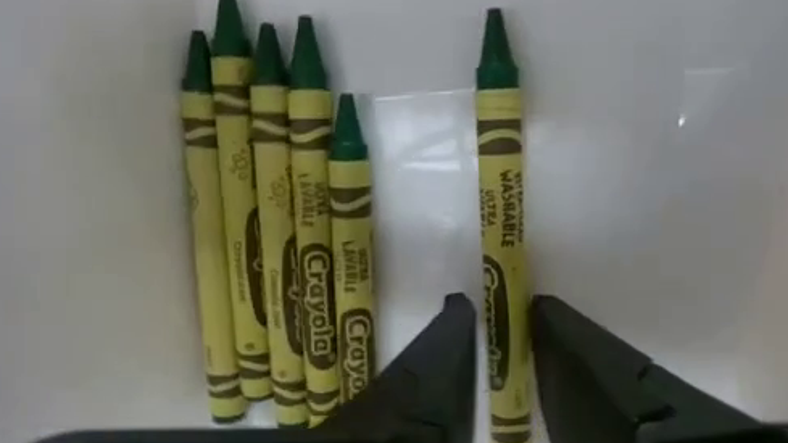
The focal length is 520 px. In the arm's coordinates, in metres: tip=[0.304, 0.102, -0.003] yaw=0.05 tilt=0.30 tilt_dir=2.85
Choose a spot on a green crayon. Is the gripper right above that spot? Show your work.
Green crayon: at (500, 181)
Where the gripper would land: (513, 317)
Error right in the picture ≈ -0.004 m
Error up in the picture ≈ 0.028 m
Picture right, in the arm's axes = (cos(yaw), sin(yaw)) = (cos(0.05), sin(0.05)) = (0.999, 0.050)
Picture up, in the arm's axes = (-sin(yaw), cos(yaw)) = (-0.050, 0.999)
Move = error right × picture right + error up × picture up = -0.004 × (0.999, 0.050) + 0.028 × (-0.050, 0.999) = (-0.005, 0.028) m
Goal = tip + move = (0.304, 0.102) + (-0.005, 0.028) = (0.299, 0.130) m
Length of the move = √((-0.005)² + 0.028²) = 0.028 m
Lined up (within 0.02 m)? 0.028 ≥ 0.02, so no
